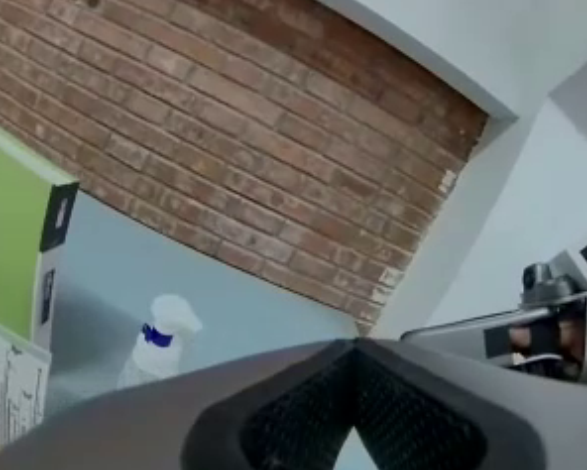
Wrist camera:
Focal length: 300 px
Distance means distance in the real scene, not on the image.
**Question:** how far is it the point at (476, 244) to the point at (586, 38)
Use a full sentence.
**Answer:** Going straight from the point at (476, 244) to the point at (586, 38) covers 0.535 m.

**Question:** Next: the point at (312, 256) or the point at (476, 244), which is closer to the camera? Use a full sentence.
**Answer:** Measured from the camera, the closer of the point at (312, 256) and the point at (476, 244) is the point at (476, 244).

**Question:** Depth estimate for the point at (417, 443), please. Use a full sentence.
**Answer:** Seen from the camera, the point at (417, 443) lies at a depth of 0.069 m.

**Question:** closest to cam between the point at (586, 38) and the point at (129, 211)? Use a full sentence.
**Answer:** Comparing how far the point at (586, 38) and the point at (129, 211) are from the camera, the nearer is the point at (586, 38).

